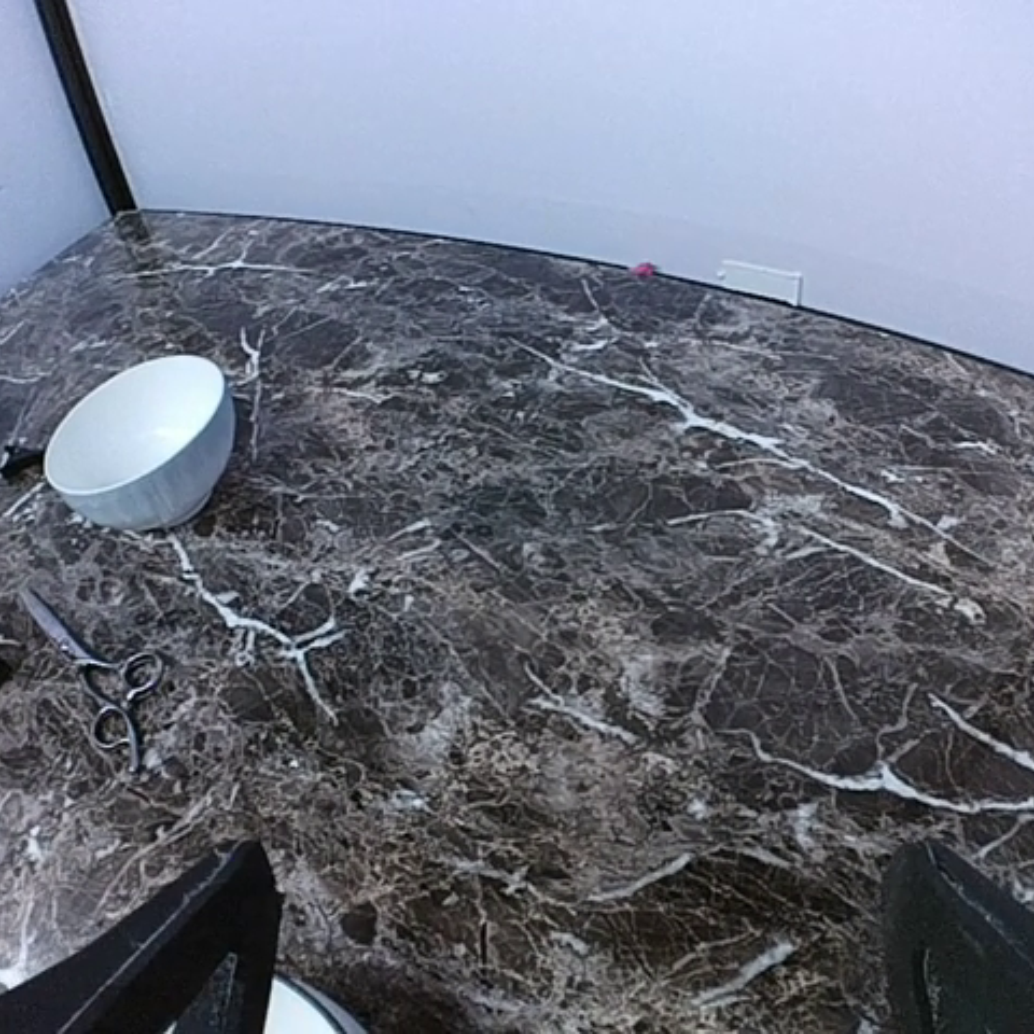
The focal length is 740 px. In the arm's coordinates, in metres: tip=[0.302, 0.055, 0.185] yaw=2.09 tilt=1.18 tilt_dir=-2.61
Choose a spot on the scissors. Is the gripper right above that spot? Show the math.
Scissors: pixel (138, 673)
Going straight down, the gripper lands at: (602, 1001)
Gap right in the image ≈ -0.233 m
Gap up in the image ≈ 0.139 m
Image right, in the arm's axes = (cos(yaw), sin(yaw)) = (cos(2.09), sin(2.09)) = (-0.496, 0.868)
Image up, in the arm's axes = (-sin(yaw), cos(yaw)) = (-0.868, -0.496)
Move = gap right × image right + gap up × image up = -0.233 × (-0.496, 0.868) + 0.139 × (-0.868, -0.496) = (-0.005, -0.271) m
New position = tip + move = (0.302, 0.055) + (-0.005, -0.271) = (0.297, -0.216) m
Length of the move = √((-0.005)² + (-0.271)²) = 0.271 m
Lined up (within 0.02 m)? 0.271 ≥ 0.02, so no
